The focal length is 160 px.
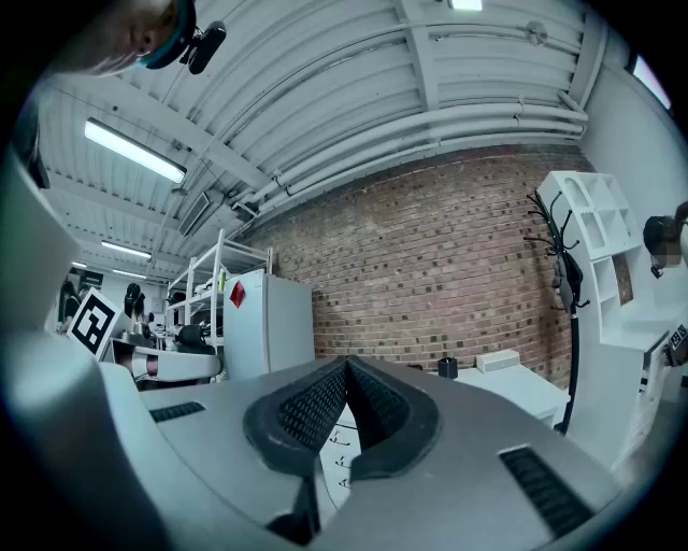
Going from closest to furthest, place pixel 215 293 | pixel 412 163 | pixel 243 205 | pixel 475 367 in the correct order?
1. pixel 475 367
2. pixel 215 293
3. pixel 412 163
4. pixel 243 205

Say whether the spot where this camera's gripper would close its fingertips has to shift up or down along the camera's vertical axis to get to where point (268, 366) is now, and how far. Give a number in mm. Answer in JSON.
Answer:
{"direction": "down", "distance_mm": 498}

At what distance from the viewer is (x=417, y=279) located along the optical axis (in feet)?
3.774

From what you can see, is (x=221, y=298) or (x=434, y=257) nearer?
(x=434, y=257)

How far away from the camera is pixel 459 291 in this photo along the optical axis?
39.87 inches

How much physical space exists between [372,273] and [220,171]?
2131 mm

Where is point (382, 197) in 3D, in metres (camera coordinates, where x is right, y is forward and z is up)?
(0.322, 1.400, 0.730)

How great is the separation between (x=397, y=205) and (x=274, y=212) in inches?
61.50

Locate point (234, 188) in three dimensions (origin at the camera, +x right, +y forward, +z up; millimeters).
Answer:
(-1517, 1779, 1180)

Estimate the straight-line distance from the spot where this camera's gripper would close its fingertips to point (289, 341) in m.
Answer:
1.119

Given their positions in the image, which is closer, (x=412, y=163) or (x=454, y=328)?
(x=454, y=328)

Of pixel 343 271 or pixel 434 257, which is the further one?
pixel 343 271

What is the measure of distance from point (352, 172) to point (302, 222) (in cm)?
75.0

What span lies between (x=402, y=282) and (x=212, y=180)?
2493 mm

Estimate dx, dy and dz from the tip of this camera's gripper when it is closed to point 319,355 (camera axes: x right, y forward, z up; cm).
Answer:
(-23.7, 124.1, -65.2)

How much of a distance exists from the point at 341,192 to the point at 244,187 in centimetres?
128.5

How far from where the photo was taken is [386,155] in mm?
1280

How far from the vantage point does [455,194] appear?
113.2 cm

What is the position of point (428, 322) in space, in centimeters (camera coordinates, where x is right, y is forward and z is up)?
(57.5, 106.1, -32.7)

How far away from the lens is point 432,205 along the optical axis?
119.7 centimetres

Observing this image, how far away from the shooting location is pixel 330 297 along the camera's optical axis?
1.414m

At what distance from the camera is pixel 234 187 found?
1.761 metres

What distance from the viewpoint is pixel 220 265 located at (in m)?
1.202

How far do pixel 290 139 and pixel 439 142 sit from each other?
1.447m

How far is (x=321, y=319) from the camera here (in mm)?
1408

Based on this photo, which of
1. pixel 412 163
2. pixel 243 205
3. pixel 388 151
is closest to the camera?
pixel 388 151

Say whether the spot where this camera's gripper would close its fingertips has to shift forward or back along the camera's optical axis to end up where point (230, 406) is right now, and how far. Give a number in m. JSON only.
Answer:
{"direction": "back", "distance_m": 0.063}
